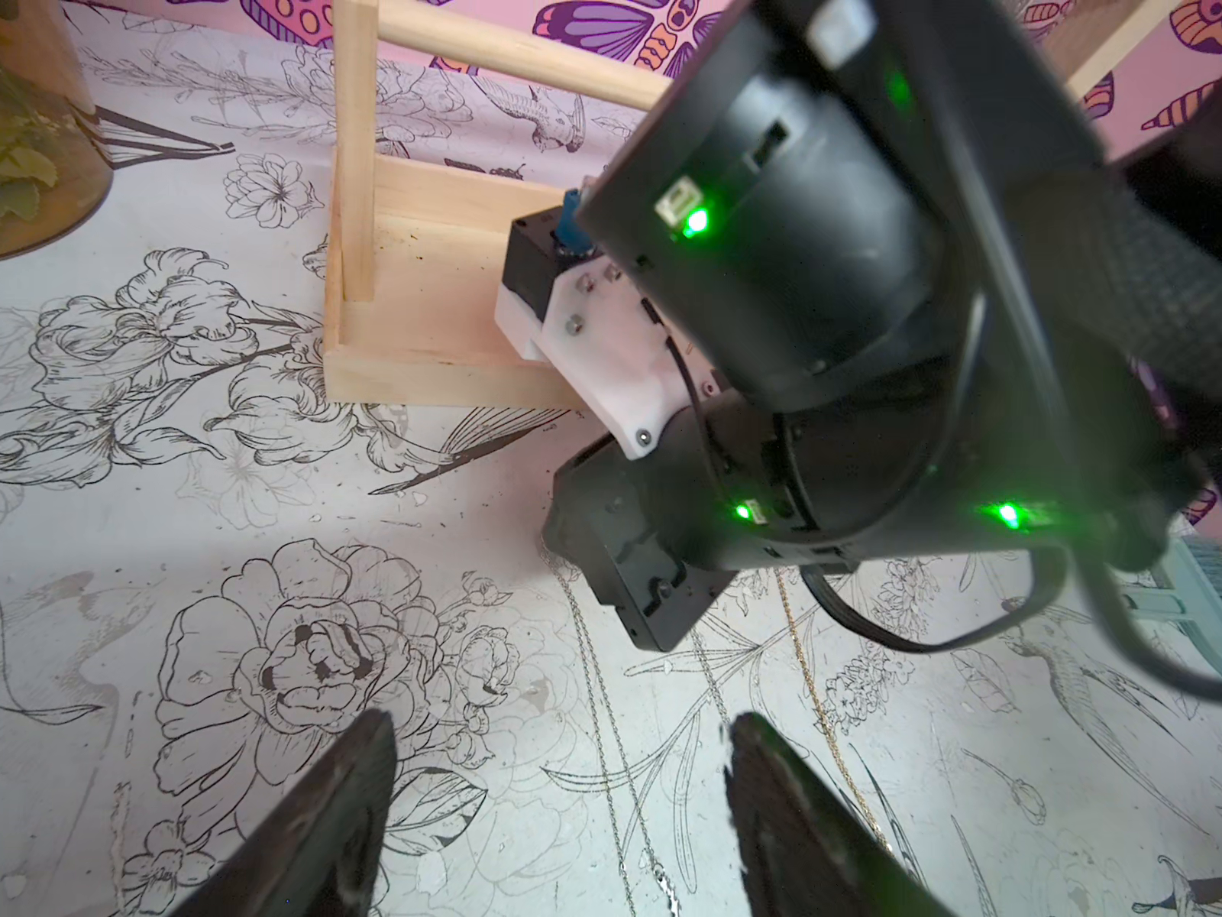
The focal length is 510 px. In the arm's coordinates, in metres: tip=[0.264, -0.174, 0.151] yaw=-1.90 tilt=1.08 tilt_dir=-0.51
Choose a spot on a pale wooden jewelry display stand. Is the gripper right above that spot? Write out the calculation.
Pale wooden jewelry display stand: pixel (426, 316)
Going straight down, the gripper lands at: (454, 780)
Gap right in the picture ~ -0.043 m
Gap up in the picture ~ 0.226 m
Picture right, in the arm's axes = (cos(yaw), sin(yaw)) = (cos(-1.90), sin(-1.90)) = (-0.323, -0.946)
Picture up, in the arm's axes = (-sin(yaw), cos(yaw)) = (0.946, -0.323)
Move = gap right * picture right + gap up * picture up = -0.043 * (-0.323, -0.946) + 0.226 * (0.946, -0.323) = (0.228, -0.032) m
Goal = tip + move = (0.264, -0.174) + (0.228, -0.032) = (0.492, -0.206) m
Distance to move = sqrt(0.228**2 + (-0.032)**2) = 0.230 m
Lined up (within 0.02 m)? 0.230 >= 0.02, so no
